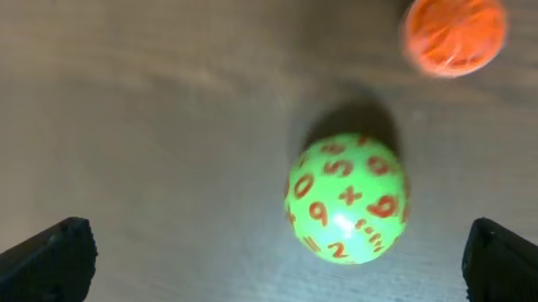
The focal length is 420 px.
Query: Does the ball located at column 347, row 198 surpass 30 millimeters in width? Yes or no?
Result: Yes.
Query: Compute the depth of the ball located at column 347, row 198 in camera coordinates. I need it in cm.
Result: Approx. 19.2 centimeters.
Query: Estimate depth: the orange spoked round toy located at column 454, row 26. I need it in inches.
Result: Approx. 8.9 inches.
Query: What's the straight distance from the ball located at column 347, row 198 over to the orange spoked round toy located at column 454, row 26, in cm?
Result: Approx. 11.2 centimeters.
